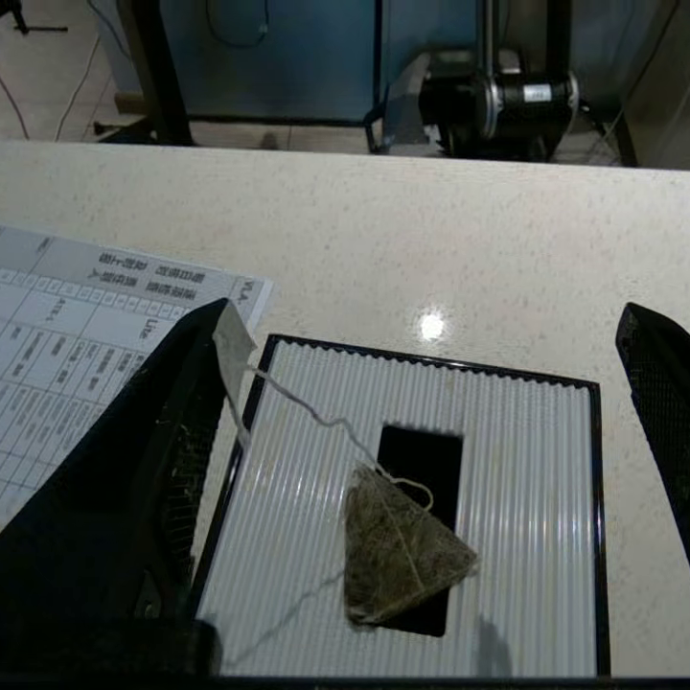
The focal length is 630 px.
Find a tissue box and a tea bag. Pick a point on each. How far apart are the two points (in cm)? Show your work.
Tissue box: at (528, 537), depth ≈ 21.5 cm
Tea bag: at (402, 550), depth ≈ 20.5 cm
Gap in the image plane ≈ 4.4 cm
Depth gap = 21.5 − 20.5 = 1.0 cm
Straight-line distance = √(gap in the image plane² + depth gap²) = √(4.4² + 1.0²) = 4.5 cm
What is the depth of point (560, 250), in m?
0.466
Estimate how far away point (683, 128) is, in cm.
140.1
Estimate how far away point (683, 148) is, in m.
1.402
